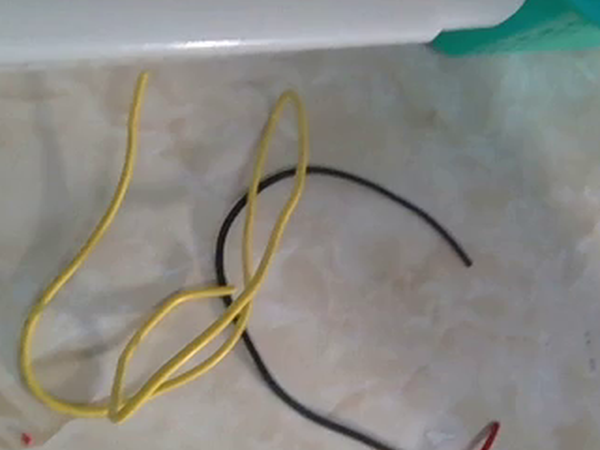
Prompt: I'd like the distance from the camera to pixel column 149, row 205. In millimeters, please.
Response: It's 277 millimeters away.

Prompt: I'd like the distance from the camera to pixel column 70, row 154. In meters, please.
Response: The depth is 0.267 meters.

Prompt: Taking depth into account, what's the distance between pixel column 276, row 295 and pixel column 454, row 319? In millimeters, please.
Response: Estimated: 92 millimeters.

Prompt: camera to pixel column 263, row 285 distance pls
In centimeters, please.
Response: About 29.1 centimeters.

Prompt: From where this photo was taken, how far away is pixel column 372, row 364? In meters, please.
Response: It's about 0.306 meters away.

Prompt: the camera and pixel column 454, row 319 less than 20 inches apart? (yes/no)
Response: Yes

